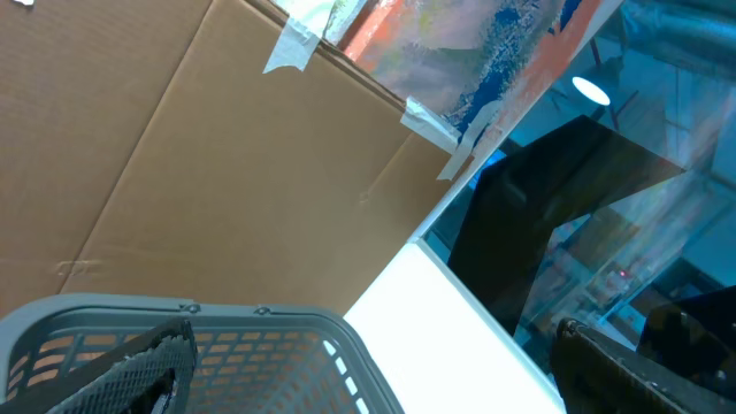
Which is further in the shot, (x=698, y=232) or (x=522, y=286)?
(x=522, y=286)

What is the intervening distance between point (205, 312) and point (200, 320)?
10mm

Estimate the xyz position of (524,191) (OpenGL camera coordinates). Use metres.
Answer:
(0.326, 0.035, -0.791)

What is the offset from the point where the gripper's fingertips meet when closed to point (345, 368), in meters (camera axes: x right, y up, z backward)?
(-0.039, -0.213, -0.477)

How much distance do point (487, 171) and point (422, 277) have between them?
28.5 cm

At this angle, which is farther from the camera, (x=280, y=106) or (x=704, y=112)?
(x=704, y=112)

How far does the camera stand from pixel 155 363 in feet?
0.266

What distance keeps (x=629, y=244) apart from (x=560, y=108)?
312 millimetres

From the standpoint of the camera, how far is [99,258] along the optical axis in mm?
499

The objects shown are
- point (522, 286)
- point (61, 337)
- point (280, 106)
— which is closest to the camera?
point (61, 337)

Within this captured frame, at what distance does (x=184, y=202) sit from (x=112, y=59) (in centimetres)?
20.3

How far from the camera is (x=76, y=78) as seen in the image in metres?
0.366

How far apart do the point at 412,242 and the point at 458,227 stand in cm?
11.5

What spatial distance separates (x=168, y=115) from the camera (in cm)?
43.2

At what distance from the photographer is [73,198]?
434mm

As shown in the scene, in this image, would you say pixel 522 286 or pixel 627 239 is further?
pixel 522 286

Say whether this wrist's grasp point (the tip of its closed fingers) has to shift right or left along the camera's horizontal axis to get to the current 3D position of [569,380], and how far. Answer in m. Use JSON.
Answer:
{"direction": "right", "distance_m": 0.048}

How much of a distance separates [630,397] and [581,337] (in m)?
0.016

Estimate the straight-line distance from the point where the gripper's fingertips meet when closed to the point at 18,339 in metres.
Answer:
0.356

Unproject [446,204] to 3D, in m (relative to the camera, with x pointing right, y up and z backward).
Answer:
(0.176, 0.009, -0.874)

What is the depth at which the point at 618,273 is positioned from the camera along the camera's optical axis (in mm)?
658

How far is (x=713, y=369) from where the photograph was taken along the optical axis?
55.7cm

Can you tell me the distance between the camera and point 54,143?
39.0cm

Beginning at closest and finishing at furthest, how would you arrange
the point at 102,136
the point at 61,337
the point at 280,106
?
the point at 61,337 → the point at 102,136 → the point at 280,106

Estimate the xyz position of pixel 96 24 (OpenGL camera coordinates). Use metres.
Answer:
(-0.260, 0.173, -0.349)

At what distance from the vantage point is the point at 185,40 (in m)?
0.394

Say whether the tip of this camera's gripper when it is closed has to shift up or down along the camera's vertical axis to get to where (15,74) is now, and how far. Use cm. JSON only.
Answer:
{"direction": "up", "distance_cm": 15.7}
